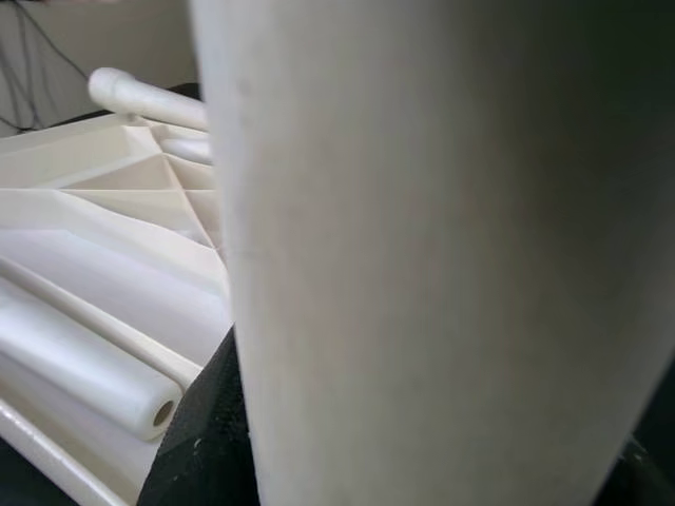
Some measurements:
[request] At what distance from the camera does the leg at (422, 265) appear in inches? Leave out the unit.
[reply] 2.0
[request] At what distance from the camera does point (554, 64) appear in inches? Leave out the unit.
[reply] 1.7
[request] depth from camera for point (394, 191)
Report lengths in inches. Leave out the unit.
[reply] 2.0
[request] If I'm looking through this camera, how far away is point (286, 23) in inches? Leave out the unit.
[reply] 1.8
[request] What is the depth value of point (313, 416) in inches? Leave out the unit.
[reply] 2.4
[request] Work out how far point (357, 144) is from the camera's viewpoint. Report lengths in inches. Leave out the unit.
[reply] 2.0
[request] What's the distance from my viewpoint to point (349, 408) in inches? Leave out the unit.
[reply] 2.3
